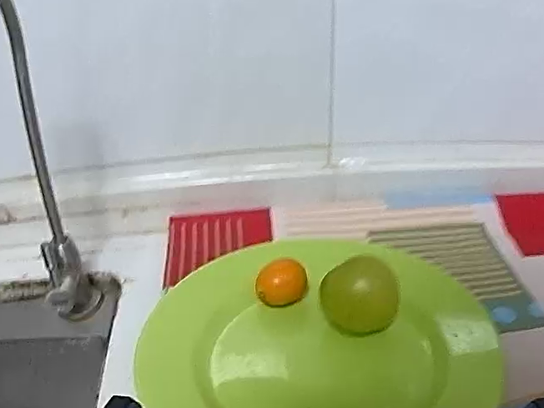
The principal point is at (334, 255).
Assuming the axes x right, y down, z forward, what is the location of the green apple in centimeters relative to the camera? (1.6, 1.9, 30.7)
